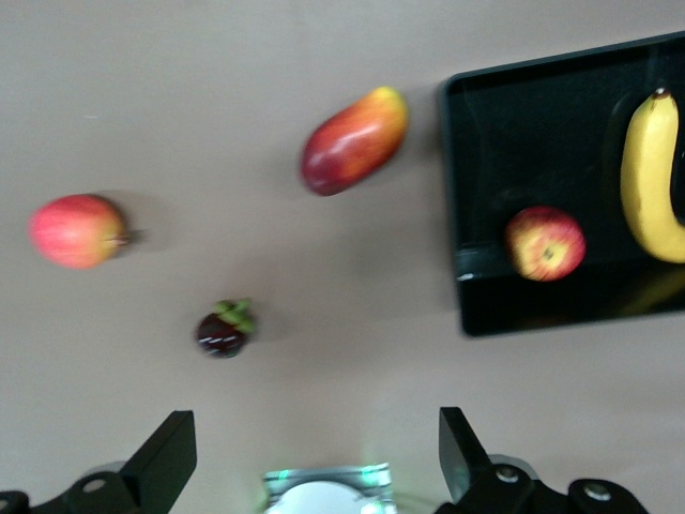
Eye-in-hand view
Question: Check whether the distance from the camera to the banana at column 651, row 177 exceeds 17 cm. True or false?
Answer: True.

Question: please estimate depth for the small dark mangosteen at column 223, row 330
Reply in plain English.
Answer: 48.0 cm or so.

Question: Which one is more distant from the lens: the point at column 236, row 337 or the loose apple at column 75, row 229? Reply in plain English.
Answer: the point at column 236, row 337

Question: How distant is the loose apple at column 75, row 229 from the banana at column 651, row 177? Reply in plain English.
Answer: Close to 56.5 cm.

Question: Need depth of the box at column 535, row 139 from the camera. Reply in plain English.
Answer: 41.6 cm or so.

